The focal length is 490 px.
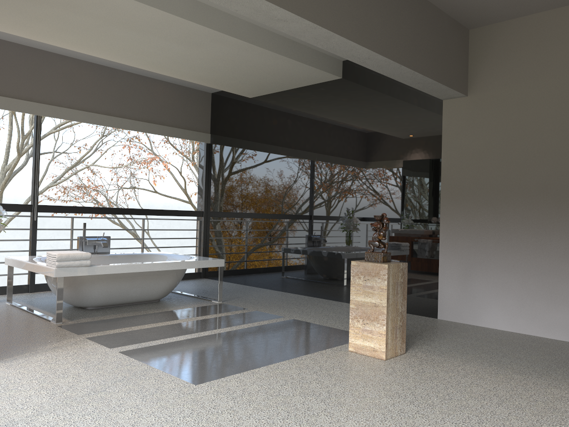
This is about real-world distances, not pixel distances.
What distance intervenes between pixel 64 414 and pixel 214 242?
5.37 metres

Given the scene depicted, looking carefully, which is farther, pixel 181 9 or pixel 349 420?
pixel 181 9

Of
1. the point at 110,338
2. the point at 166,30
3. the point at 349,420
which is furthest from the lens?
the point at 166,30

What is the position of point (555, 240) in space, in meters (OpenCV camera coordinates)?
(2.44, 0.29, 4.44)

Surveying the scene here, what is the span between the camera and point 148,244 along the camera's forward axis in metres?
8.88

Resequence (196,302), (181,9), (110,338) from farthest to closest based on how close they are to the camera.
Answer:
1. (196,302)
2. (181,9)
3. (110,338)

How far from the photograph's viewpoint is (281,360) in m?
3.50

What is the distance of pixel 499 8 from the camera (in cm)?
454

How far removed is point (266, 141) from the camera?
706 cm

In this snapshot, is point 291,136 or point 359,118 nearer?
point 359,118

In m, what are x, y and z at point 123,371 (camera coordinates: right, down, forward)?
(-1.04, 1.04, 3.16)

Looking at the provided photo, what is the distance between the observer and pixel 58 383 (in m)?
2.90

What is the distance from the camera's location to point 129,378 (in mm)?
3026

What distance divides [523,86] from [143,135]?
6.57 m

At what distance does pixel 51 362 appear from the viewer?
129 inches

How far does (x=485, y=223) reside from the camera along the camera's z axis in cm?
488

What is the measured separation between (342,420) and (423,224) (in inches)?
127

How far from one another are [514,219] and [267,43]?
305 centimetres

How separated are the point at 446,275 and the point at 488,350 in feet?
4.15

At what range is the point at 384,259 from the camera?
374 centimetres

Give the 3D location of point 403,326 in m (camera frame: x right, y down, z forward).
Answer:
(0.90, 0.89, 3.75)

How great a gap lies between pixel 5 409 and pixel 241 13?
262cm
